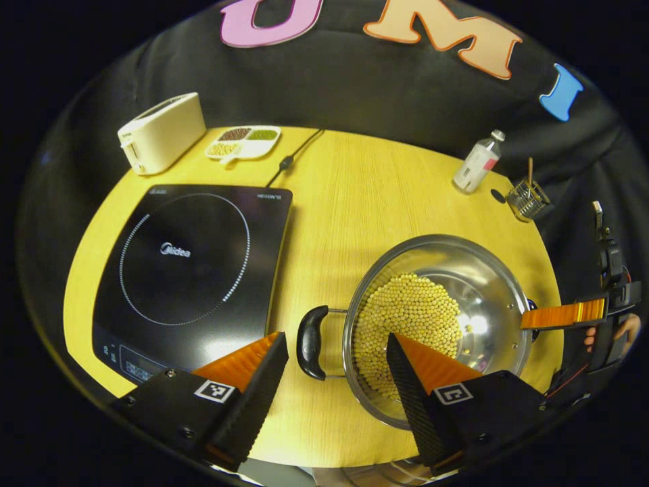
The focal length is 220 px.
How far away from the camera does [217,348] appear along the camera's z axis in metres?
0.17

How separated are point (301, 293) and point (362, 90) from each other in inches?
18.99

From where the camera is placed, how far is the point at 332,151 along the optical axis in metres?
0.44

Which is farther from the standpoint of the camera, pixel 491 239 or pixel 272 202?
pixel 491 239

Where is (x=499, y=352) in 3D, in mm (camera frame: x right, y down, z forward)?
(224, 160, 175)

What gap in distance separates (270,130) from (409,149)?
0.35 metres

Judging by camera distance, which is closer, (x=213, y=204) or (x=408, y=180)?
(x=213, y=204)

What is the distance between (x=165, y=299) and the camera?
189mm

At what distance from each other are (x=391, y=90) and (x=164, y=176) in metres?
0.54

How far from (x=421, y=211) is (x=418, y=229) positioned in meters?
0.05

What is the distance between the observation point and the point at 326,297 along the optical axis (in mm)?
258

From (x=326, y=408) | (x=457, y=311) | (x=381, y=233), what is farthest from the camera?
(x=381, y=233)

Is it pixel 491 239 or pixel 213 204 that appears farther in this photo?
pixel 491 239

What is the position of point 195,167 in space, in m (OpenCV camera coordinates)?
(-0.279, -0.185, 0.375)

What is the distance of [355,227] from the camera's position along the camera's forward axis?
32.2 centimetres

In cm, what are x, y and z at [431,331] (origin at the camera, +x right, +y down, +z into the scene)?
(12.9, 12.1, 22.0)

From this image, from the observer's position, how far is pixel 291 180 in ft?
1.21

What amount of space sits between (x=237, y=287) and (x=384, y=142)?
50.4 centimetres

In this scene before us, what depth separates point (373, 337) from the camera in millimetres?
211

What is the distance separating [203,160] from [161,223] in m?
0.23

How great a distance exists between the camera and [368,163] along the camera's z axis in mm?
423

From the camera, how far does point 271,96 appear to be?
1.280 ft

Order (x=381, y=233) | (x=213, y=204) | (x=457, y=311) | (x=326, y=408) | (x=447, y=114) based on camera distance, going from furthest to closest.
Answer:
1. (x=447, y=114)
2. (x=381, y=233)
3. (x=213, y=204)
4. (x=457, y=311)
5. (x=326, y=408)
